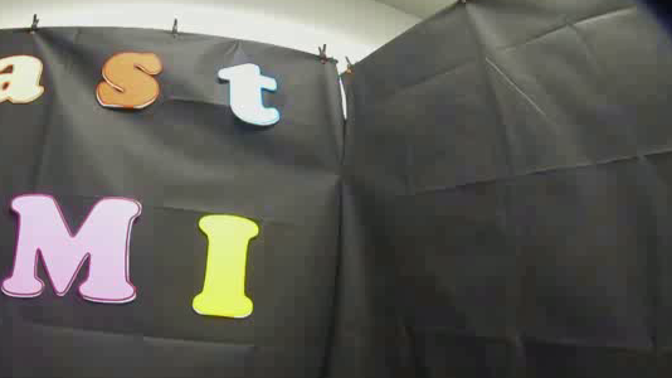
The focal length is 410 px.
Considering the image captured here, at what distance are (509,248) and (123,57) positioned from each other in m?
1.270

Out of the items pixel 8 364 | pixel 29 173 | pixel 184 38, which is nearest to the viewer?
pixel 8 364

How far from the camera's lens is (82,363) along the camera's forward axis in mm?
797

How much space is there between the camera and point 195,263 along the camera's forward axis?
1042mm

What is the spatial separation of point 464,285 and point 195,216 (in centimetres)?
75.1

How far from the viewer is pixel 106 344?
0.847m

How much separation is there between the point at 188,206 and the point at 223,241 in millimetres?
153

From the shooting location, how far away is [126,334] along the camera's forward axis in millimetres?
883

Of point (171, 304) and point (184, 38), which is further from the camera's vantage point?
point (184, 38)

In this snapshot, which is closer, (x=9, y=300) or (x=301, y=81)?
(x=9, y=300)

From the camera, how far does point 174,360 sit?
0.921 metres

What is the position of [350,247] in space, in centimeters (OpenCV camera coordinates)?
(4.5, 19.9, 123.9)

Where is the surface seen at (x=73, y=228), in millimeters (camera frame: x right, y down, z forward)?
(-686, 100, 907)

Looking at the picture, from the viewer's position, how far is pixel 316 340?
1.141m

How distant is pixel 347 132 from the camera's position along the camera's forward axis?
1399 mm

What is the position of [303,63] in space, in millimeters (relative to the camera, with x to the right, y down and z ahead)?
(-77, -548, 1494)

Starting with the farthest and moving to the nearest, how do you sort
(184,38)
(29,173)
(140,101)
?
(184,38) > (140,101) > (29,173)

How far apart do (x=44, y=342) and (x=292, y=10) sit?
1.710 meters

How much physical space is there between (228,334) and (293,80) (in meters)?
1.019

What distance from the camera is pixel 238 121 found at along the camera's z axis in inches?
50.01

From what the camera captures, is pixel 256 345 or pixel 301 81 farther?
pixel 301 81

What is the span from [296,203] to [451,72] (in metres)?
0.682

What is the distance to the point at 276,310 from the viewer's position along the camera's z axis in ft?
3.638
